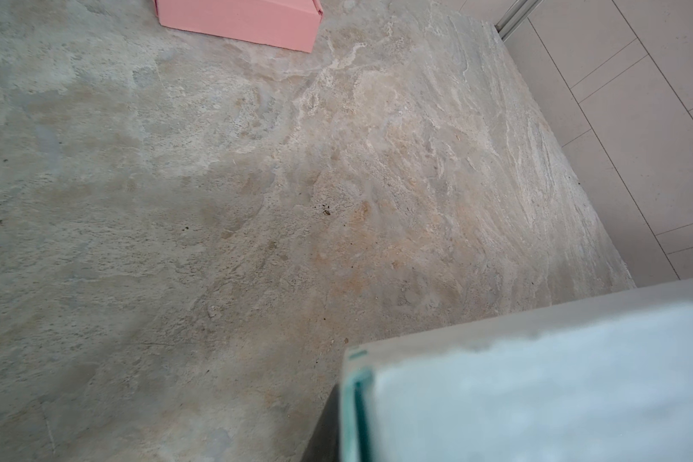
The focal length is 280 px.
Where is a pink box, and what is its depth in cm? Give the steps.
Location: (249, 1)
Edge pixels: (155, 6), (320, 6)
Size in pixels = 320 − 155 = 165 px
Real size ≈ 15.3 cm
Distance = focal length × real size / size in pixels = 280 × 15.3 / 165 = 26.0 cm
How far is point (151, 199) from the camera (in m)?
0.20
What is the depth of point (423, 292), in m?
0.29
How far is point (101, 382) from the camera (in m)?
0.16
